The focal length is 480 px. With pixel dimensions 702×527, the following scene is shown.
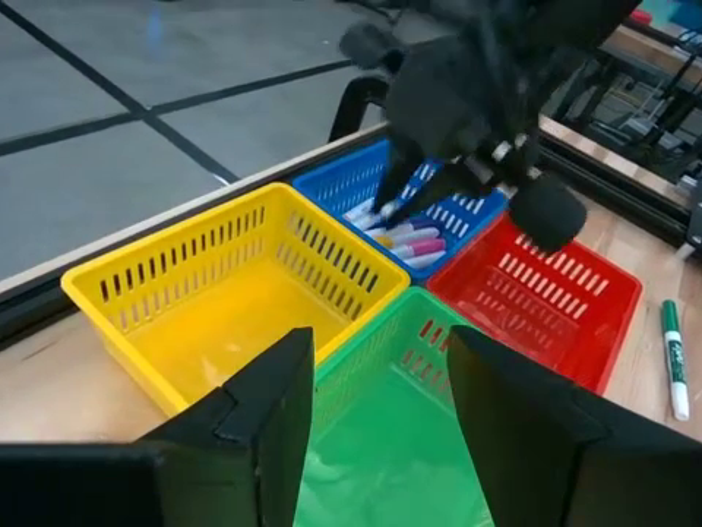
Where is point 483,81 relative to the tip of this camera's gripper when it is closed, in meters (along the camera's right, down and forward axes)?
(0.058, -0.111, 0.127)

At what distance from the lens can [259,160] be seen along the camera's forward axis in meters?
1.977

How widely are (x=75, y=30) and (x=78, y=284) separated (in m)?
2.786

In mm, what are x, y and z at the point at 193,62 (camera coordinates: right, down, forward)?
(-828, -1060, 2478)

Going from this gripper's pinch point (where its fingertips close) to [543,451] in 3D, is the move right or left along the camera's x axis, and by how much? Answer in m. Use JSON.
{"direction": "right", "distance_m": 0.019}

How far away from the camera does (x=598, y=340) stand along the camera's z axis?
0.332 m

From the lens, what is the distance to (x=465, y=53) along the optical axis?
0.783 ft

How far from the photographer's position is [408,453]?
0.861 ft

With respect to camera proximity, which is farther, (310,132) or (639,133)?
(639,133)

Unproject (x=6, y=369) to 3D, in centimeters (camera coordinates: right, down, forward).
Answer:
(-17.5, 5.4, 23.4)

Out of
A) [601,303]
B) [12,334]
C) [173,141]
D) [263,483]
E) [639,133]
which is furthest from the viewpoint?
[639,133]

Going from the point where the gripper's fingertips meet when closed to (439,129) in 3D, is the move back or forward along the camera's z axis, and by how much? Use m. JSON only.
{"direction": "forward", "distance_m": 0.125}

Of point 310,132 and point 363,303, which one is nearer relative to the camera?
point 363,303

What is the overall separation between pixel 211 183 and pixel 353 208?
148.8 centimetres

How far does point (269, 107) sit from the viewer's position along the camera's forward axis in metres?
2.344

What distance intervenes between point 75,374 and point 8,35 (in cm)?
262.5

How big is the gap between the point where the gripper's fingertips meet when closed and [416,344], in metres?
0.184

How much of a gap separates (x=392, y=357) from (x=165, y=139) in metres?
1.860

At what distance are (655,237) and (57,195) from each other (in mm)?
1623

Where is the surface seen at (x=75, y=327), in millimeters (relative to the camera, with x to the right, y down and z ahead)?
(-155, 36, 261)

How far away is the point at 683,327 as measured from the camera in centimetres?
42.6

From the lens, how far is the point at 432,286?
0.948 feet

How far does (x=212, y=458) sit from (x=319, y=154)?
16.10 inches

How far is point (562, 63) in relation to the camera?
0.249 m

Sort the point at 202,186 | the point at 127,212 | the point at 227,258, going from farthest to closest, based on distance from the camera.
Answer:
the point at 202,186, the point at 127,212, the point at 227,258

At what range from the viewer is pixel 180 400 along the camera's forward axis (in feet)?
0.615

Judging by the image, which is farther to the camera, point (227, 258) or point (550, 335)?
point (550, 335)
